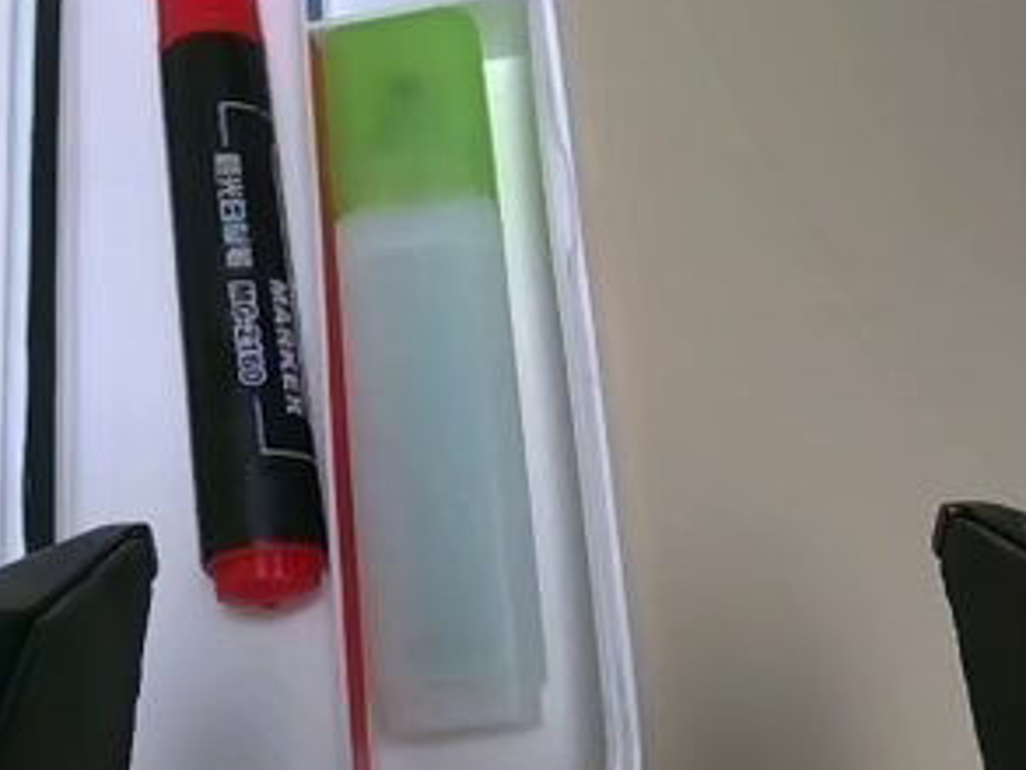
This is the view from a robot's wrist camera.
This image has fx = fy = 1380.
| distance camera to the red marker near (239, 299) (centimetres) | 20.5 |
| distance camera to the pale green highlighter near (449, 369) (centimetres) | 20.3 |
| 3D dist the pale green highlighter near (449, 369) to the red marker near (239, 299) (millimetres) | 33 |
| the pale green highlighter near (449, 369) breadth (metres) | 0.026 |
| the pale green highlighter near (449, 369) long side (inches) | 4.4 |
